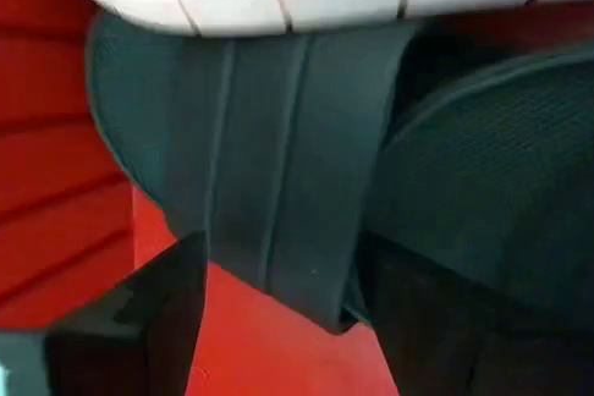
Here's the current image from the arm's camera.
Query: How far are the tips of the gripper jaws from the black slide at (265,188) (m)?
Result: 0.016 meters
